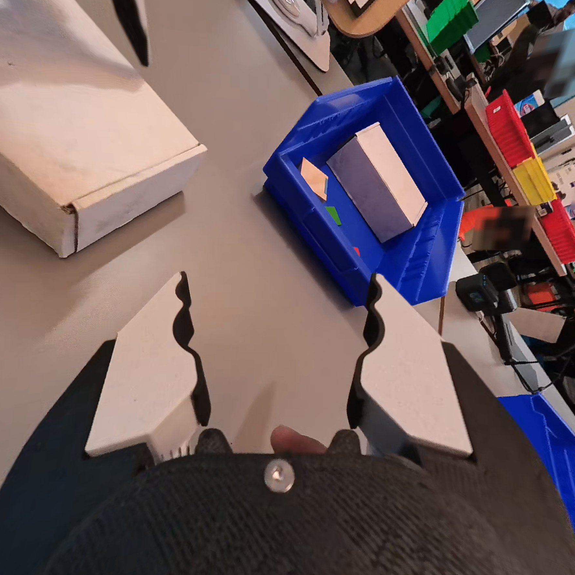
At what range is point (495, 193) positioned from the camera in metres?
1.612

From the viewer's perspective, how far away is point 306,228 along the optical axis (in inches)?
10.96

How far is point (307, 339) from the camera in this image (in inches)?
10.66

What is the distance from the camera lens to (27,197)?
131 mm

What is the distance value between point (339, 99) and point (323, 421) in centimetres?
31.2

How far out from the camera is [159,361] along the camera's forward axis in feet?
0.249

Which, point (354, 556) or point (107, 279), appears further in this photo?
point (107, 279)

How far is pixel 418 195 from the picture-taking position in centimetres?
43.9

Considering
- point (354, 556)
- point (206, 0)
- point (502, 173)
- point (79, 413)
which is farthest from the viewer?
point (502, 173)

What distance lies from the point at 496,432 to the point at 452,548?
31 mm

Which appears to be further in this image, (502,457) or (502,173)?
(502,173)

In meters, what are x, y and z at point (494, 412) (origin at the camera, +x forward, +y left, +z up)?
(0.066, -0.051, -0.031)

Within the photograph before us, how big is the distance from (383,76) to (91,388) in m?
3.811

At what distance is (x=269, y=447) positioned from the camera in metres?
0.208

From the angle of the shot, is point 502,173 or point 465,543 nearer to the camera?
point 465,543

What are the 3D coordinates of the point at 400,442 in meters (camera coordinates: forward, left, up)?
(0.062, -0.027, -0.037)

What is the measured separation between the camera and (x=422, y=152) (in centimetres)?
43.6

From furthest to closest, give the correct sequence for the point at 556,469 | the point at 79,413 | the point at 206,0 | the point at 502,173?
the point at 502,173, the point at 556,469, the point at 206,0, the point at 79,413

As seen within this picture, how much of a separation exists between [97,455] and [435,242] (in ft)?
1.297

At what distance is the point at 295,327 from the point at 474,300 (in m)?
0.506

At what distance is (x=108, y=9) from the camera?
9.58 inches

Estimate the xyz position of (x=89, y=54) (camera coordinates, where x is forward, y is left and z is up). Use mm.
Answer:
(159, 121, 141)

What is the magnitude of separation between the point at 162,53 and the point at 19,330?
0.292 metres
